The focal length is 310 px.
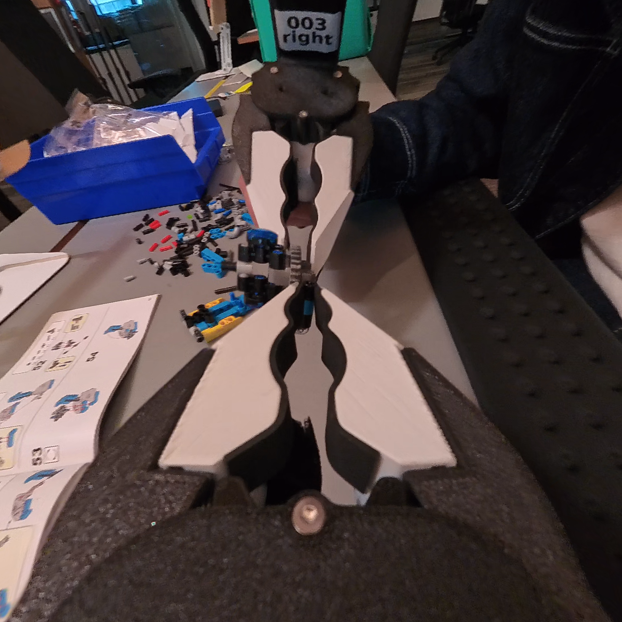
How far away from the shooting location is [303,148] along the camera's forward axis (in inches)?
8.72

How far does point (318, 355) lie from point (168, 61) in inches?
255.74

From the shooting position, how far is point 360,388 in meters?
0.080

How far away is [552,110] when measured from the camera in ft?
0.846

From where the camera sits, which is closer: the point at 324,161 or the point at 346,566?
the point at 346,566

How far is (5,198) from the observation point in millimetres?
1864

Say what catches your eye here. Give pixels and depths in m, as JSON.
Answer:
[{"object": "assembly", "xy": [264, 263], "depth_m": 0.150}, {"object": "yellow-blue sub-assembly", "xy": [216, 317], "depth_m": 0.293}]

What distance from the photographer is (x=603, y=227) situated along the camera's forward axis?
0.944 feet

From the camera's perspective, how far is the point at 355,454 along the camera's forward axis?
69 millimetres

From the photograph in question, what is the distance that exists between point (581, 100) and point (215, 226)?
1.304ft

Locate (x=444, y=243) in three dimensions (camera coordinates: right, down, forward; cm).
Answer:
(13.1, -6.6, 30.2)

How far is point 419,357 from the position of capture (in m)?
0.091

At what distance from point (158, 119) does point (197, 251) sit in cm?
28.9

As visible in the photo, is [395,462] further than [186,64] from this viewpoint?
No

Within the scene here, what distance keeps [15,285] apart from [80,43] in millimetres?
3917

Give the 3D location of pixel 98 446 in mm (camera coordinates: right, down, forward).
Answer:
(-162, 104, 234)

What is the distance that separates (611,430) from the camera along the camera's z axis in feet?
0.546

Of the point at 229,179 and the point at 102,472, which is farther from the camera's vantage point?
the point at 229,179
